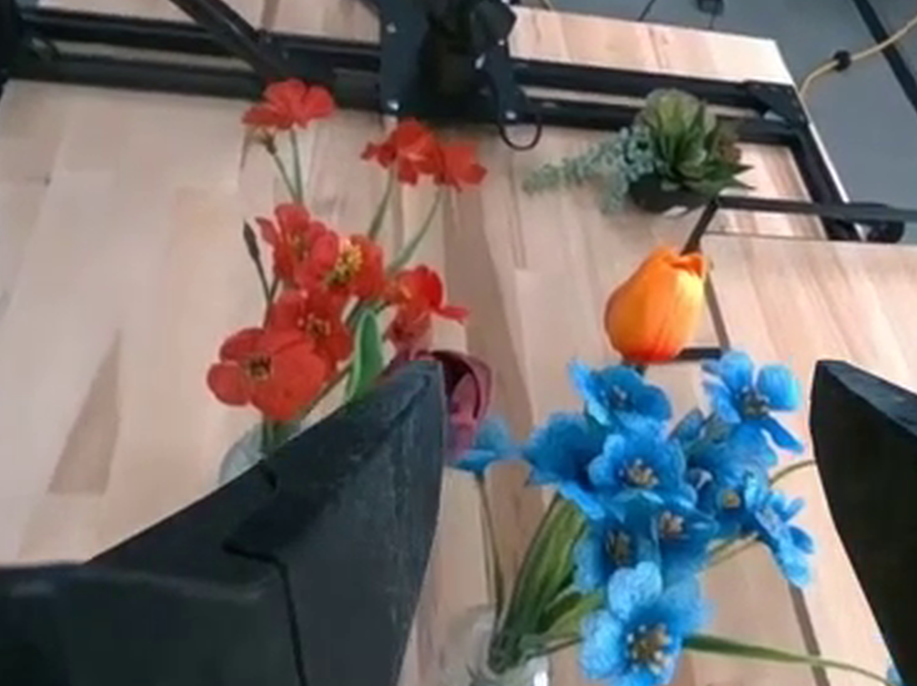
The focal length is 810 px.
The axial distance from the jaws to the vase at (475, 627) is 7.3 inches.
Looking down the gripper's axis, the fingertips are behind the orange tulip by 6.5 inches.
The side-to-side move that centers the gripper on the orange tulip is 0.8 inches to the right.
Pointing the fingers straight at the vase at (475, 627) calls for a shift of 2.1 inches to the left and 9.2 inches down.
